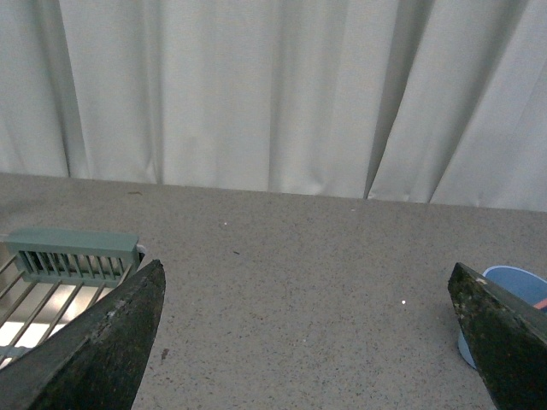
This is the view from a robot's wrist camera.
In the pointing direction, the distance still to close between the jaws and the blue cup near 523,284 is 20.7 centimetres.
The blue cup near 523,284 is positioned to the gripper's right.
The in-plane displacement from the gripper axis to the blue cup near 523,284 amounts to 27.1 centimetres right and 19.4 centimetres down.
